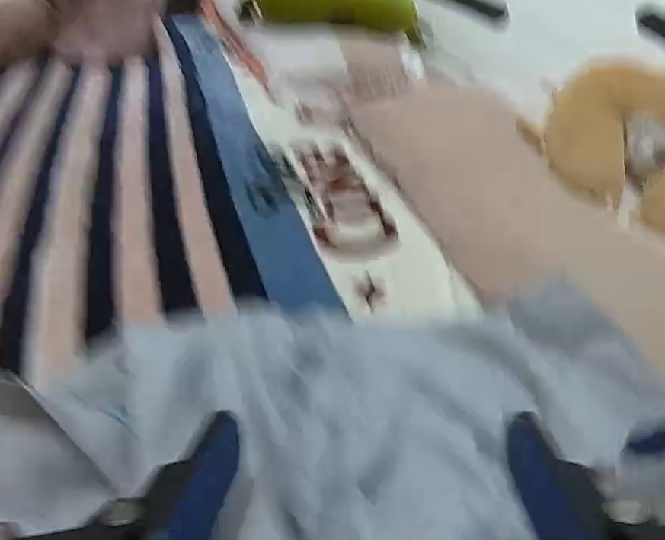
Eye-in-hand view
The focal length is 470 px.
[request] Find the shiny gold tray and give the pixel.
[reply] I can't tell, because I don't see any shiny gold tray.
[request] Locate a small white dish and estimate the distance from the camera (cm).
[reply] I can't tell, because I don't see any small white dish.
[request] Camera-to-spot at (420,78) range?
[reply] Around 76.2 centimeters.
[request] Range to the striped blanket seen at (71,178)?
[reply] Approximately 45.8 centimeters.
